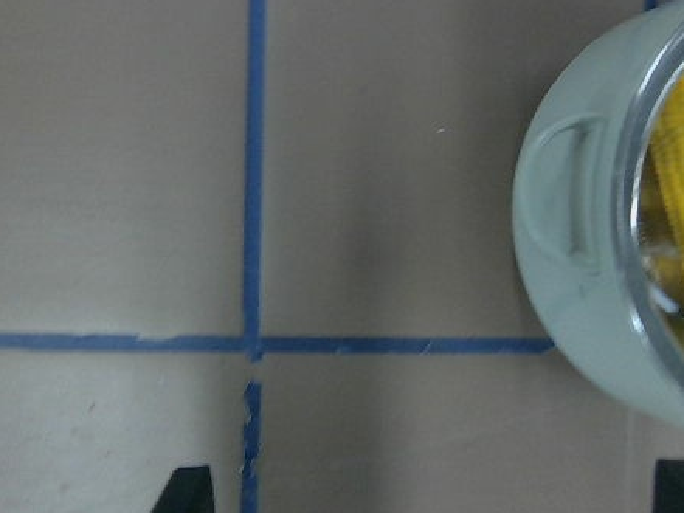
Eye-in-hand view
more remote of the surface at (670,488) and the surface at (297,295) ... surface at (297,295)
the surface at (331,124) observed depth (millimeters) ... 417
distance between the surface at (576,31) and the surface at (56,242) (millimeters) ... 329
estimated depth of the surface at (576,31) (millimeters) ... 432
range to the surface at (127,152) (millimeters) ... 404
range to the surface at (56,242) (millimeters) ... 402
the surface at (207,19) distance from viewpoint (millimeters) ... 405
